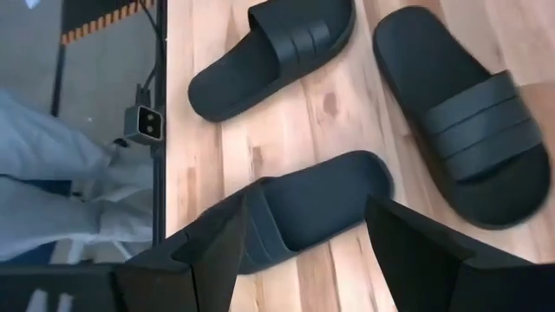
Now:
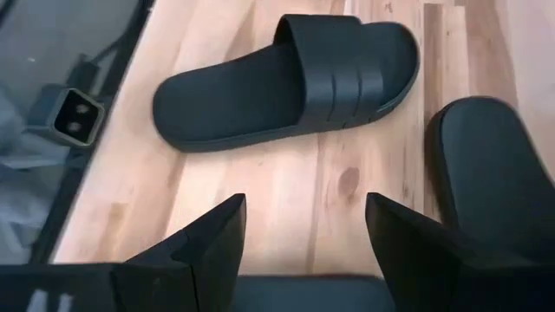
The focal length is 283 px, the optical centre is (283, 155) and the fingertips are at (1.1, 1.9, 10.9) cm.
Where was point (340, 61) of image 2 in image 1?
[293, 24]
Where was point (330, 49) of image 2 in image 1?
[284, 20]
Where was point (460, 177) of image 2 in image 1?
[397, 69]
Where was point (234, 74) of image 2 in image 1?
[233, 60]
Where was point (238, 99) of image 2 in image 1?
[239, 75]
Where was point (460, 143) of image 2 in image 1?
[392, 47]
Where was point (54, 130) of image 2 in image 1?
[140, 133]
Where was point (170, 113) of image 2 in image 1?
[201, 100]
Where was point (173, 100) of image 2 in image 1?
[200, 91]
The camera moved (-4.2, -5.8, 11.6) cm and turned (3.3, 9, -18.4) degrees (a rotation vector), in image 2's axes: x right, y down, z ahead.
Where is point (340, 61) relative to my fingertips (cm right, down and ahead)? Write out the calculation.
Match in image 1: (293, 24)
Lens distortion: small
With the camera's turn undone = (293, 24) rotated by (-3.3, -9, 18.4) degrees = (287, 46)
Shift in x = 287 - 340 = -53 px
Pixels from centre = 287 - 283 = 4 px
Depth = (focal length * move right - pixels from centre * move ahead) / shift = (283 * (-4.2) - 4 * 11.6) / (-53) = (-1188.6 - 46.4) / (-53) = -1235 / (-53) = 23.3 cm
Right of the camera ≈ 4.8 cm
Down from the camera ≈ -7.9 cm
From the fingertips = (right, down, depth) - fingertips = (4.8, -7.9, 23.3) - (1.1, 1.9, 10.9) = (3.7, -9.8, 12.4) cm
Between the fingers? no
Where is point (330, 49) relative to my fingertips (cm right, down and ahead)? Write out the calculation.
Match in image 1: (284, 20)
Lens distortion: small
With the camera's turn undone = (284, 20) rotated by (-3.3, -9, 18.4) degrees = (280, 39)
Shift in x = 280 - 330 = -50 px
Pixels from centre = 280 - 283 = -3 px
Depth = (focal length * move right - pixels from centre * move ahead) / shift = (283 * (-4.2) - (-3) * 11.6) / (-50) = (-1188.6 - (-34.8)) / (-50) = -1153.8 / (-50) = 23.1 cm
Right of the camera = (x - centre x) * depth / focal length = (330 - 283) * 23.1 / 283 = 3.8 cm
Down from the camera = (y - centre y) * depth / focal length = (49 - 155) * 23.1 / 283 = -8.7 cm
From the fingertips = (right, down, depth) - fingertips = (3.8, -8.7, 23.1) - (1.1, 1.9, 10.9) = (2.7, -10.6, 12.2) cm
Between the fingers? no
